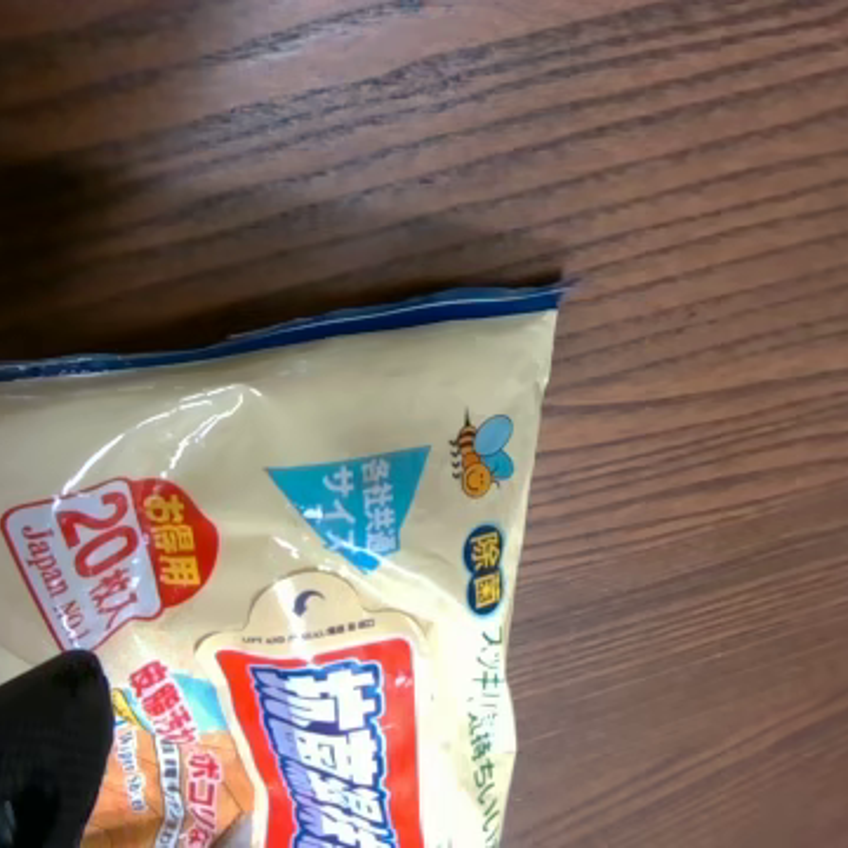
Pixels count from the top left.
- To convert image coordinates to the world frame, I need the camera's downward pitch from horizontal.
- 58 degrees
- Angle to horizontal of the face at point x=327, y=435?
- 22 degrees
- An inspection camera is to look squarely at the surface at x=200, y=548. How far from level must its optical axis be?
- 73 degrees
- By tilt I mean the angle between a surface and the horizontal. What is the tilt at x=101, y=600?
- 27 degrees
